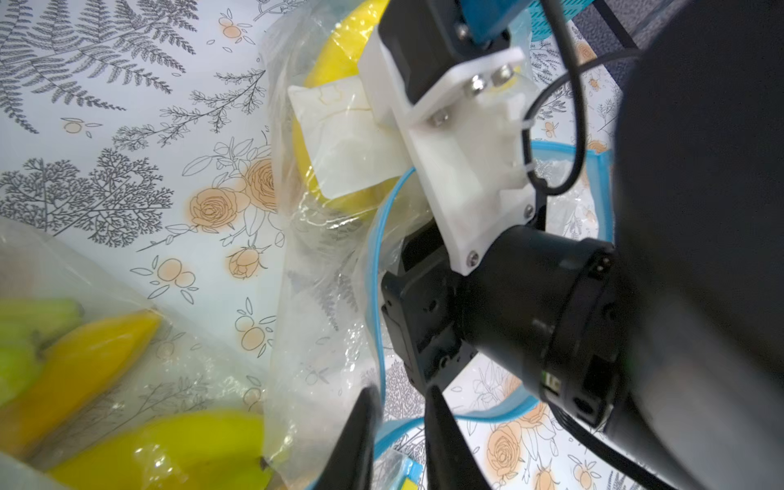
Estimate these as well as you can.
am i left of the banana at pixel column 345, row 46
Nope.

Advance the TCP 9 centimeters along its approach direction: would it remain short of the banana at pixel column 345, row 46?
Yep.

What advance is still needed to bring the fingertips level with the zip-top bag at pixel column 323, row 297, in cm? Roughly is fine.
9 centimeters.

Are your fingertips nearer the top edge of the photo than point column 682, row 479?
Yep.

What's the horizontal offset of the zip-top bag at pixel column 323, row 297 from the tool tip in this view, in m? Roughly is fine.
0.05 meters to the left.

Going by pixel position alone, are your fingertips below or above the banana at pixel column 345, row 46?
Below.

